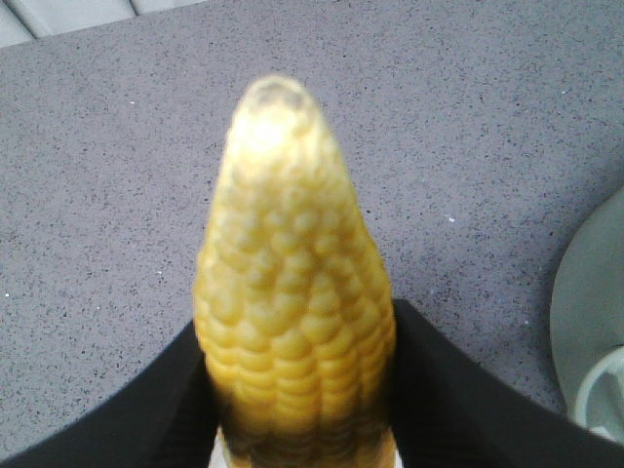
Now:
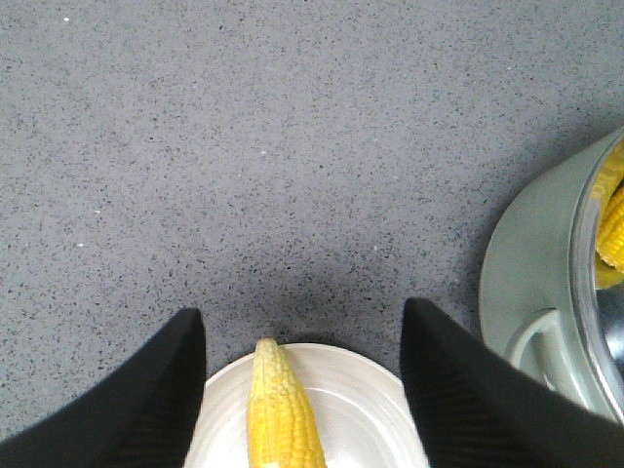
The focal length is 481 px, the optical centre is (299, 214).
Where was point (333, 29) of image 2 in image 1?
[373, 78]
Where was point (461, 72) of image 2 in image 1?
[510, 103]
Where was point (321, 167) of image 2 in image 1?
[368, 212]
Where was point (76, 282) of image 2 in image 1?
[140, 341]
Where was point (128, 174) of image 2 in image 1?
[185, 235]
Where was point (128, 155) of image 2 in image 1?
[185, 217]
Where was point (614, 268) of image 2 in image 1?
out of view
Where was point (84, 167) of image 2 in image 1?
[147, 232]
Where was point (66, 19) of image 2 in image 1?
[131, 102]
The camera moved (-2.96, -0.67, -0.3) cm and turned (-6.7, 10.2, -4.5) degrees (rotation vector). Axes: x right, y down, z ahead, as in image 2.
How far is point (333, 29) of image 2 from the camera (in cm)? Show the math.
Match in image 1: (373, 78)
Lens distortion: small
Without the rotation = (373, 78) rotated by (6.7, -10.2, 4.5) degrees = (301, 20)
Parallax in x = 301 - 333 = -32 px
Pixels from centre = 301 - 299 = 2 px
Depth = (focal length * move right - pixels from centre * move ahead) / parallax = (481 * (-2.96) - 2 * (-0.3)) / (-32) = (-1423.76 - (-0.6)) / (-32) = -1423.16 / (-32) = 44.5 cm
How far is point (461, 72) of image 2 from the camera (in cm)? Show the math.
Match in image 1: (510, 103)
Lens distortion: small
Without the rotation = (510, 103) rotated by (6.7, -10.2, 4.5) degrees = (429, 64)
Parallax in x = 429 - 461 = -32 px
Pixels from centre = 429 - 299 = 130 px
Depth = (focal length * move right - pixels from centre * move ahead) / parallax = (481 * (-2.96) - 130 * (-0.3)) / (-32) = (-1423.76 - (-39)) / (-32) = -1384.76 / (-32) = 43.3 cm
